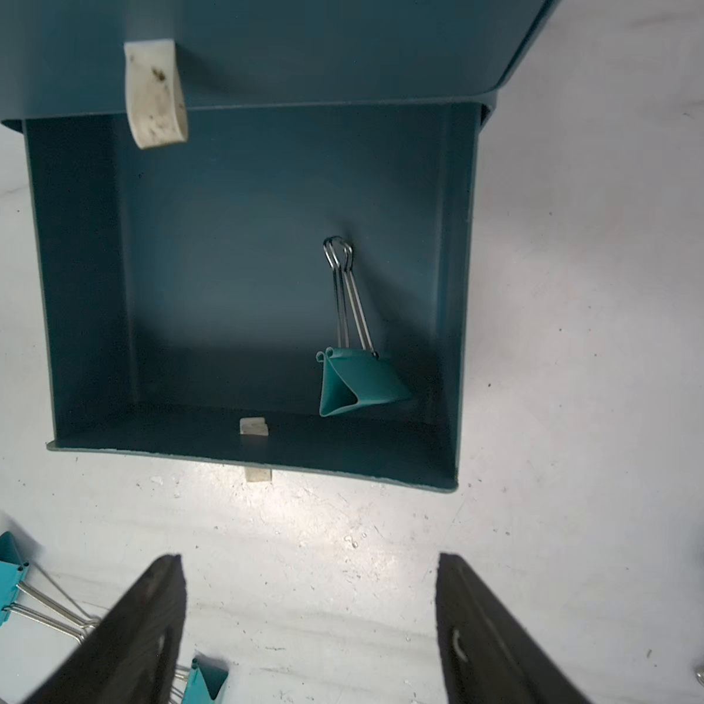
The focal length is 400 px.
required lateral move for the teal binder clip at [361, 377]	right
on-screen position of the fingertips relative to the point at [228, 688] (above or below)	above
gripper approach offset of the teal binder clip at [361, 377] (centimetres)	10.2
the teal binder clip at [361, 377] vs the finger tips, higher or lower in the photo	higher
